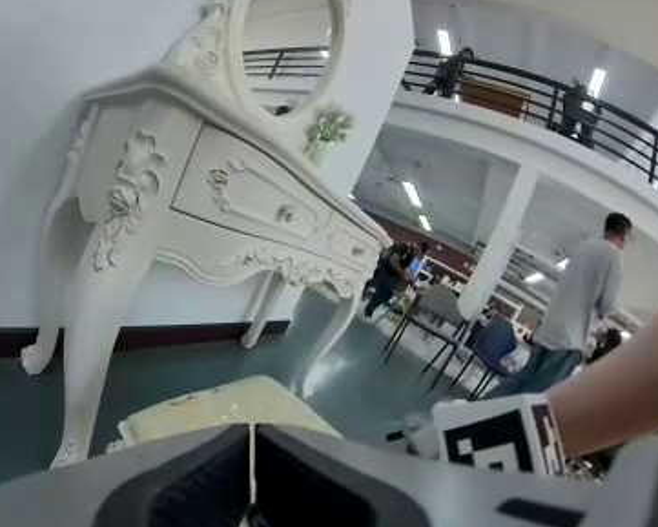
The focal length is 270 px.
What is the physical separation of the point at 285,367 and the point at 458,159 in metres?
3.579

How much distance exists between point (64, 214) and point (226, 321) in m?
0.903

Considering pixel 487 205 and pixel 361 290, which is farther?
pixel 487 205

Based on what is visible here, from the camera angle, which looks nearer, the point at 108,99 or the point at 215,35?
the point at 108,99

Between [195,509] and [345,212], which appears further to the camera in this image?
[345,212]

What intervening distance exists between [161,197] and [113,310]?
0.163 m

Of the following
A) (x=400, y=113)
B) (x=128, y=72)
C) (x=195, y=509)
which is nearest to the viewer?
(x=195, y=509)

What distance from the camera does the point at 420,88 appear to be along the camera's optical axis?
359.2 cm

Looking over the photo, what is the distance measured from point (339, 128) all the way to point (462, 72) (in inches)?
139.53

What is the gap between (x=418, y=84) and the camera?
3.555 m

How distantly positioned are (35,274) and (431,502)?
2.808 ft

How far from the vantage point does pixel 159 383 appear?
74.8cm

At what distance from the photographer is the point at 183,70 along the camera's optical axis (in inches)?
9.15

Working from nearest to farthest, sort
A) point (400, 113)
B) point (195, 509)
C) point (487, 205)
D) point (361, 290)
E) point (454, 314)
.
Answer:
point (195, 509) < point (361, 290) < point (454, 314) < point (400, 113) < point (487, 205)

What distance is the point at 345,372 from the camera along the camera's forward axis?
172.8 cm

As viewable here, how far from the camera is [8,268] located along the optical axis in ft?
1.230

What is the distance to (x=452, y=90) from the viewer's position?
132.72 inches

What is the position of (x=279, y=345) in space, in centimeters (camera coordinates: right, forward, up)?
(-27.0, 152.3, -47.5)

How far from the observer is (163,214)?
0.309 meters

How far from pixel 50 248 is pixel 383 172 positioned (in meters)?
5.444

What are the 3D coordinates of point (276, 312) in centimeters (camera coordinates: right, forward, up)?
(-29.6, 154.1, -28.4)

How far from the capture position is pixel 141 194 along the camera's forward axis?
26.6 centimetres

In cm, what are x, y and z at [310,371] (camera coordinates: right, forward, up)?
(-6.3, 112.5, -45.7)
